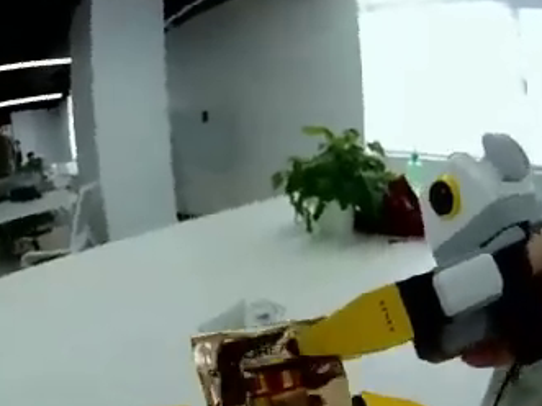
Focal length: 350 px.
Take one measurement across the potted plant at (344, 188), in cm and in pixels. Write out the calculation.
Physical size ~ 30.6 cm
Edges: (296, 157), (379, 210)
Size in pixels = sqrt((379 - 296)**2 + (210 - 157)**2) = 98 px
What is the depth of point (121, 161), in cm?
276.6
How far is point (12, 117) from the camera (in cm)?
407.9
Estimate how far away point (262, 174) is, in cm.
323.8
